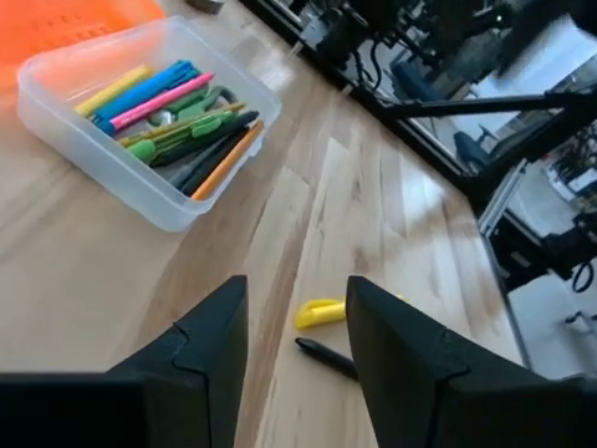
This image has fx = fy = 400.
The surface at (91, 228) is at a depth of 21.9 cm.
The surface at (103, 182) is at a depth of 23.7 cm.
The surface at (429, 143) is at a depth of 77.0 cm.
The surface at (360, 52) is at a depth of 68.5 cm.
